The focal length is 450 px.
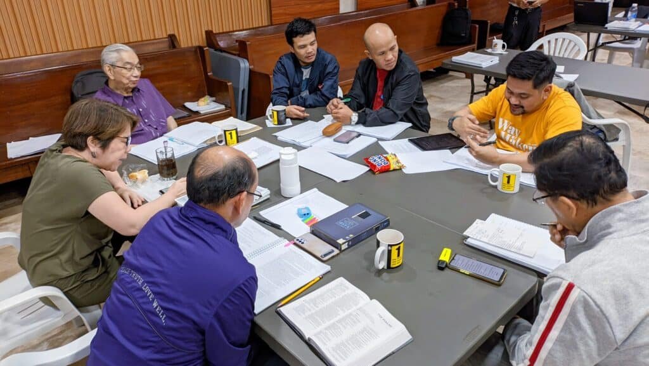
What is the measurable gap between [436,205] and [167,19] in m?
3.76

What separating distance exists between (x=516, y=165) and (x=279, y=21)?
157 inches

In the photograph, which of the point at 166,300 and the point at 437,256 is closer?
the point at 166,300

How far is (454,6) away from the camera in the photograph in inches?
235

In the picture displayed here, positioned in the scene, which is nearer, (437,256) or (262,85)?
(437,256)

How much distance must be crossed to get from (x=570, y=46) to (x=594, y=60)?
2.65 m

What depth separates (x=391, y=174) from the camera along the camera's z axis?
6.73 feet

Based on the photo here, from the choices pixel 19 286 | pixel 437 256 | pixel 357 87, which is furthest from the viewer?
pixel 357 87

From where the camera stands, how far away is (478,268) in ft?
4.54

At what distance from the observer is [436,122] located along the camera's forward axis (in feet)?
15.5

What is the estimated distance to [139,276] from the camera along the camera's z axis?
119 centimetres

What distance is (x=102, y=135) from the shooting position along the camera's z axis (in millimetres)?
1686

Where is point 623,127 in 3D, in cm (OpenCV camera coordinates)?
(176, -33, 263)

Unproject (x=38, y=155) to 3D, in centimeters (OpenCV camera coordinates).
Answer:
(-206, -20, 323)

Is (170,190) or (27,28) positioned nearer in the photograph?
(170,190)

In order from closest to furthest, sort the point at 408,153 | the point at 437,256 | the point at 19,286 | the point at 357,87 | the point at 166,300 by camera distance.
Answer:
the point at 166,300 → the point at 437,256 → the point at 19,286 → the point at 408,153 → the point at 357,87

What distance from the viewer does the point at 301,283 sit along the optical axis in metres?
1.35

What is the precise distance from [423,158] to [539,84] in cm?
61

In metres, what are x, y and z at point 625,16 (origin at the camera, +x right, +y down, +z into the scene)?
(3.79, -2.10, 5.64)

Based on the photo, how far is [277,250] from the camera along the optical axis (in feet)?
4.96

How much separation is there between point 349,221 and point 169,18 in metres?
3.74

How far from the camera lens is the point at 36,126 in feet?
11.5

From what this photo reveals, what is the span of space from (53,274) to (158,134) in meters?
1.31
